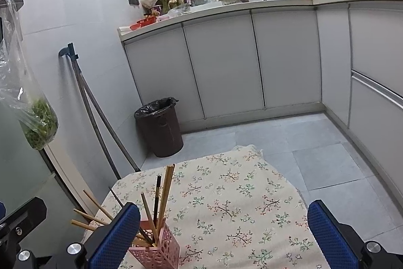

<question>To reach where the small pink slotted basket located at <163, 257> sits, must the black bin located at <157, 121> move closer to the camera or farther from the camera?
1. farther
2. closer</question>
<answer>2</answer>
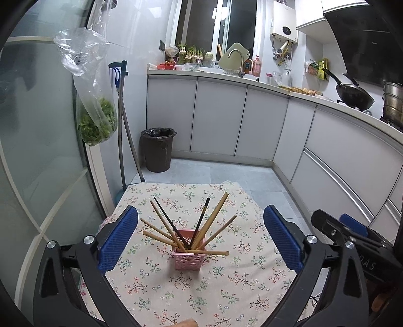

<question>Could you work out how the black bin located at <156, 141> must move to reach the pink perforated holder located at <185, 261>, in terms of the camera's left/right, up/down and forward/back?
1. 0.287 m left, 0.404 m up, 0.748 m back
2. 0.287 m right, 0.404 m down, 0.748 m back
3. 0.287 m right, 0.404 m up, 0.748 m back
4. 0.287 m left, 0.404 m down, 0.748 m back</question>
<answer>2</answer>
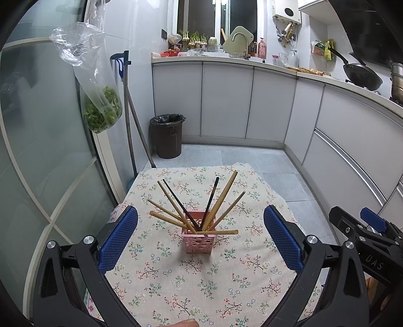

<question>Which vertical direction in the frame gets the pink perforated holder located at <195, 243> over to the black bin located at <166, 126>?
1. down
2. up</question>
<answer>2</answer>
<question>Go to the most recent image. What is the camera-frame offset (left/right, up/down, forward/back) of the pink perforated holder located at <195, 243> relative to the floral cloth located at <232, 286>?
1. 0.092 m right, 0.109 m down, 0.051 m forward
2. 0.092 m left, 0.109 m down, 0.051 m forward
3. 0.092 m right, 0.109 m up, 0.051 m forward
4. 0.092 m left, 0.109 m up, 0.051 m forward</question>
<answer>4</answer>
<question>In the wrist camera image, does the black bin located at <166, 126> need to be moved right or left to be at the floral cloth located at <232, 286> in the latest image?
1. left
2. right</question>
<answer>2</answer>
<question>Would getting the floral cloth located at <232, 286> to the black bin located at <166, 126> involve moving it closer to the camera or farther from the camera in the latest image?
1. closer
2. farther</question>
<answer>2</answer>
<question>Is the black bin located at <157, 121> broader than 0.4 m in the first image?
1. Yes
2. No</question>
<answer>2</answer>
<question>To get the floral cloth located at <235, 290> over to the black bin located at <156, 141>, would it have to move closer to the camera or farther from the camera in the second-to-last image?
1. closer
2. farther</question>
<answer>2</answer>
